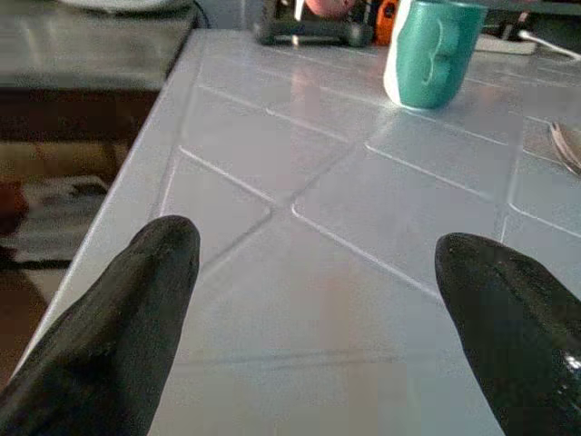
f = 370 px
Q: Please tell me the depth of the surface at column 369, row 395 as seen from the camera. I need it in millimetres. No need to be exact. Answer in JSON.
A: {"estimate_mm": 111}
Q: Work out how far the surface at column 369, row 395 is from the surface at column 87, row 154. I need it in millimetres. No need to be exact. Answer in JSON.
A: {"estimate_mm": 952}
Q: At what distance from the camera does the surface at column 303, row 177 appear (millimetres)? No need to be exact. Answer in JSON.
A: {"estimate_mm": 225}
Q: I want the one farther from the camera, the surface at column 380, row 350 or the surface at column 424, row 100. Answer in JSON.
A: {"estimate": "surface at column 424, row 100"}
Q: Please determine how far apart the surface at column 512, row 81 and the surface at column 117, row 113 are. I need it in millimetres. No need to be exact. Answer in JSON.
A: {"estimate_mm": 496}
Q: I'd like the distance from the camera to the surface at column 117, row 113. I need it in millimetres. No need to be exact. Answer in JSON.
A: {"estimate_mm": 409}
Q: which one closer to camera, the surface at column 512, row 81 or the surface at column 87, row 154? Answer in JSON.
A: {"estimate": "surface at column 512, row 81"}
